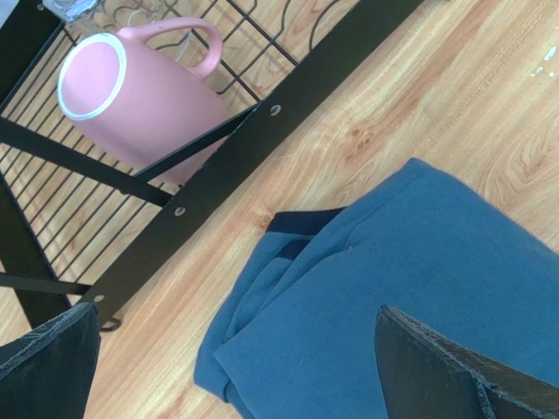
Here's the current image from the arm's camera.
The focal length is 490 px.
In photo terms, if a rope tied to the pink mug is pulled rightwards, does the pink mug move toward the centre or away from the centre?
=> Toward the centre.
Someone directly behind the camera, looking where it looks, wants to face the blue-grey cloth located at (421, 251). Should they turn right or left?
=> Right.
